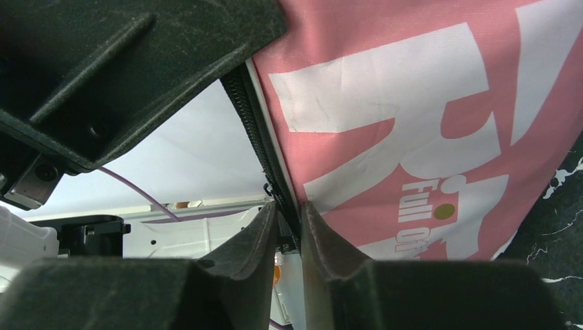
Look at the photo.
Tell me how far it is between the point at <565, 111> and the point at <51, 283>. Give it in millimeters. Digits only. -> 177
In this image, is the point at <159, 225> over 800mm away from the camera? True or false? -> False
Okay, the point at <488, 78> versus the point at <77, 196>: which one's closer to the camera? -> point at <488, 78>
